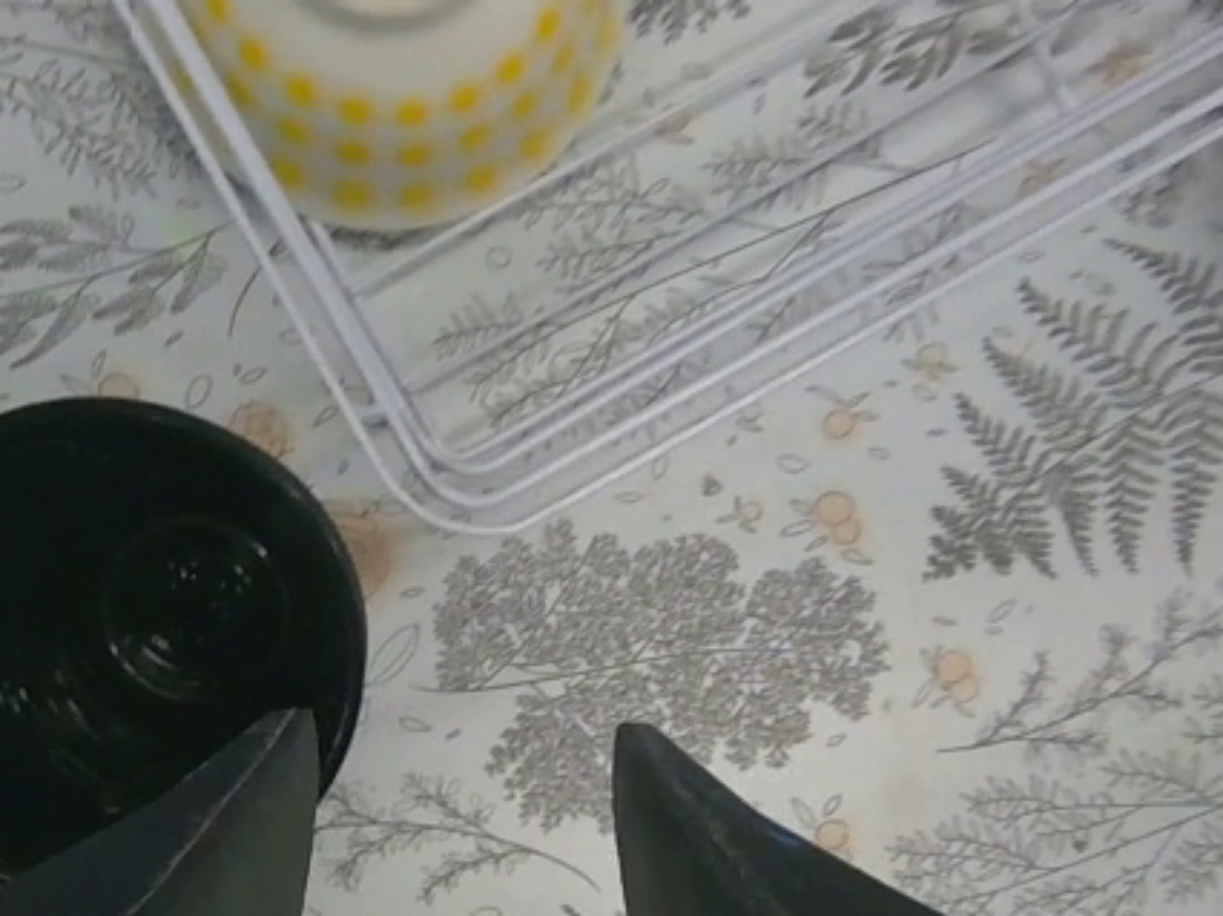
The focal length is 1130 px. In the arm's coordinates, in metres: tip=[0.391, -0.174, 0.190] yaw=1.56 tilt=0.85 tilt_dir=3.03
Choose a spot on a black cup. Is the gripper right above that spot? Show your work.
Black cup: at (96, 584)
Where the gripper would land: (401, 653)
Error right in the picture ≈ -0.075 m
Error up in the picture ≈ 0.019 m
Picture right, in the arm's axes = (cos(yaw), sin(yaw)) = (cos(1.56), sin(1.56)) = (0.011, 1.000)
Picture up, in the arm's axes = (-sin(yaw), cos(yaw)) = (-1.000, 0.011)
Move = error right · picture right + error up · picture up = -0.075 · (0.011, 1.000) + 0.019 · (-1.000, 0.011) = (-0.020, -0.075) m
Goal = tip + move = (0.391, -0.174) + (-0.020, -0.075) = (0.371, -0.249) m
Distance to move = √((-0.020)² + (-0.075)²) = 0.078 m
Lined up (within 0.02 m)? 0.078 ≥ 0.02, so no
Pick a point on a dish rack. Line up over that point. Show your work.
Dish rack: at (859, 104)
Where the gripper would land: (401, 653)
Error right in the picture ≈ 0.128 m
Error up in the picture ≈ 0.153 m
Picture right, in the arm's axes = (cos(yaw), sin(yaw)) = (cos(1.56), sin(1.56)) = (0.011, 1.000)
Picture up, in the arm's axes = (-sin(yaw), cos(yaw)) = (-1.000, 0.011)
Move = error right · picture right + error up · picture up = 0.128 · (0.011, 1.000) + 0.153 · (-1.000, 0.011) = (-0.152, 0.130) m
Goal = tip + move = (0.391, -0.174) + (-0.152, 0.130) = (0.239, -0.044) m
Distance to move = √((-0.152)² + 0.130²) = 0.200 m
Lined up before moving (within 0.02 m)? 0.200 ≥ 0.02, so no
